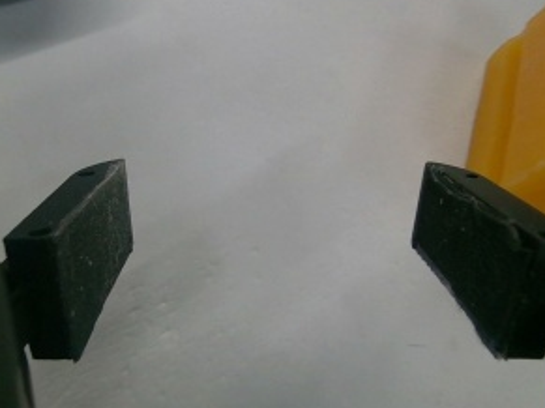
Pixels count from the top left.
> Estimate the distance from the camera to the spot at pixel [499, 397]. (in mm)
156 mm.
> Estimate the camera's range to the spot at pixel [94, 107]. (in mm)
154 mm.
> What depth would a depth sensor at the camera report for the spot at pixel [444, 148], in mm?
196 mm.
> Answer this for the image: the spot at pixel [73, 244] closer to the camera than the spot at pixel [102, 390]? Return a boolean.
True
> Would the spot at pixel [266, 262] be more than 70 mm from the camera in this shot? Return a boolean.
True
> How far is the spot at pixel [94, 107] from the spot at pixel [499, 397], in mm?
188 mm.
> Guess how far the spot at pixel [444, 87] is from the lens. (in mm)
213 mm.
